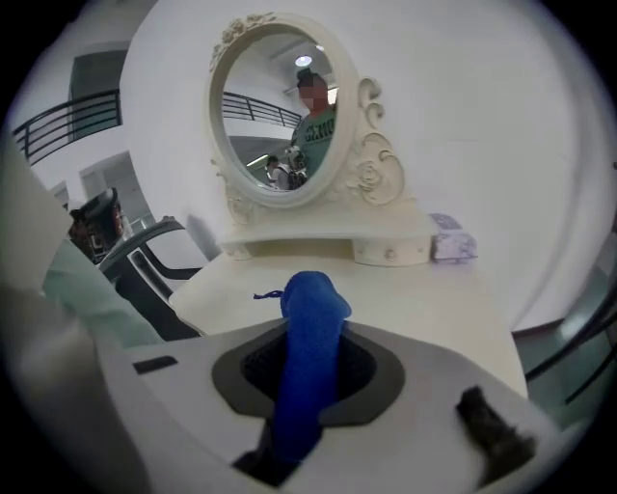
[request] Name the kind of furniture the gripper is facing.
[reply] A cream dressing table
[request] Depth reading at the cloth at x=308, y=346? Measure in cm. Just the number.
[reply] 7.5
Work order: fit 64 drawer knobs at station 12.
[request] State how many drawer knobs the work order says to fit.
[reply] The work order says to fit 64 drawer knobs.
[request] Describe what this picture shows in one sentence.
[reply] A gripper holds a soft blue item in front of a cream dressing table with an ornate mirror, which reflects people in the room.
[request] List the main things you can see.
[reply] Mirror, dressing table, blue fabric item, patterned packet, chair, railing
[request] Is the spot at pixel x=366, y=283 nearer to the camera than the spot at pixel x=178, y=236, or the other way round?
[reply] spot at pixel x=366, y=283
